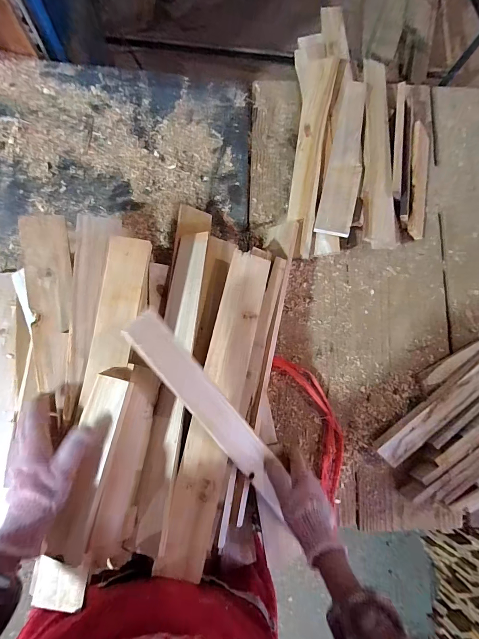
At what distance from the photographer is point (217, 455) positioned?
1.567ft

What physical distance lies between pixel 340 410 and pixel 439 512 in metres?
0.263

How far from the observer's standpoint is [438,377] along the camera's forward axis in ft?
2.097

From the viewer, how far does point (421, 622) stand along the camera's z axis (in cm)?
105.1

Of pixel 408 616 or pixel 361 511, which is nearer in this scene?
pixel 361 511

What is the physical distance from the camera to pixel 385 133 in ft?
2.214

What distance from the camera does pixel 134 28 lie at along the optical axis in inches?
54.92

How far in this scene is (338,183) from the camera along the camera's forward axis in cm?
64.5

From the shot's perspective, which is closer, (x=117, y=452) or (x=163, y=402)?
(x=117, y=452)

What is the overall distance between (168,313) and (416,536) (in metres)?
1.194

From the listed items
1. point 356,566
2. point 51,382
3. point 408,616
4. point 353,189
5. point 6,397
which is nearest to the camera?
point 51,382

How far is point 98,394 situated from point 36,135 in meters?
0.584

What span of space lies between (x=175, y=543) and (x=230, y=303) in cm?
35.9

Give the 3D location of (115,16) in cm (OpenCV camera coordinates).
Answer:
(-52.4, -128.5, 135.2)

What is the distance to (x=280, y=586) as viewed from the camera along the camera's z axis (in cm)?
117.5

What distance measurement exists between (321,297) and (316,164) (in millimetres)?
274

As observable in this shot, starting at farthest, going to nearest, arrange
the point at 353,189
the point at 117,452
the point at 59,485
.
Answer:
the point at 353,189
the point at 117,452
the point at 59,485

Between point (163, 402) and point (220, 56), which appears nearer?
point (163, 402)

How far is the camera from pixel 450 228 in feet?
2.343

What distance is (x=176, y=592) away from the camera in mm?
403

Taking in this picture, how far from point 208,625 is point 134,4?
201.3 centimetres

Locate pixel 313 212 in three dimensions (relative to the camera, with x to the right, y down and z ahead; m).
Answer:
(0.150, -0.216, 0.644)

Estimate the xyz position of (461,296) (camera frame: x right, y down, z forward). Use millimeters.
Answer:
(479, -50, 688)
